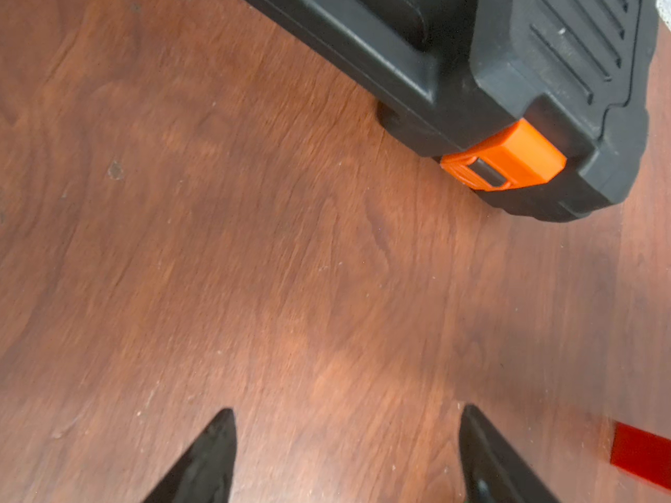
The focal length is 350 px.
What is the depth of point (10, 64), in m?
0.127
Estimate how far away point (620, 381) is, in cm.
29.4
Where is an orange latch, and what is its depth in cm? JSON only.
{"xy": [513, 159], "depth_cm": 16.9}
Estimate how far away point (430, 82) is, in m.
0.150
